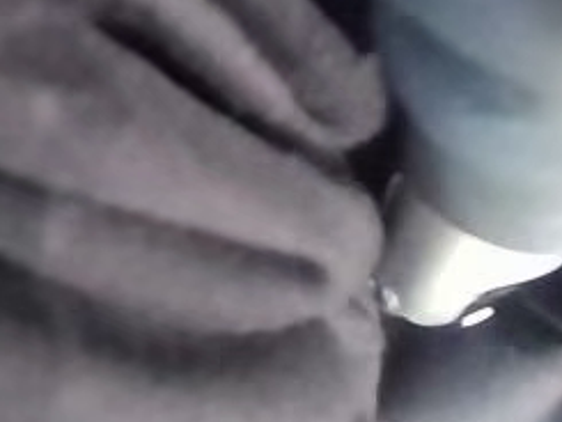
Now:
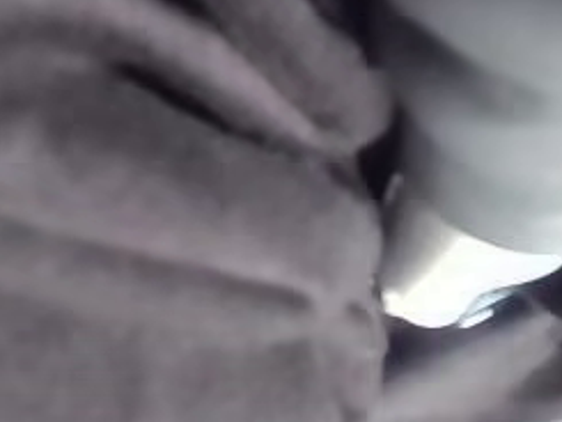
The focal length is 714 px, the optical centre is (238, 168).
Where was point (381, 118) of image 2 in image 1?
on the gripper
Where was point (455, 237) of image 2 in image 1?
on the gripper
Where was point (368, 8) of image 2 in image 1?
on the gripper
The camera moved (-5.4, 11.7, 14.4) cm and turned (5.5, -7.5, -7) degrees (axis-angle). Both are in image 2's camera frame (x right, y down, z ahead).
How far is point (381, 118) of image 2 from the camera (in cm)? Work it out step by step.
In image 1: it moves with the camera, so can't triangulate
Estimated depth ≈ 8.1 cm
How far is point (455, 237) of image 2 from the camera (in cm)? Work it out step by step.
In image 1: it moves with the camera, so can't triangulate
Estimated depth ≈ 9.0 cm
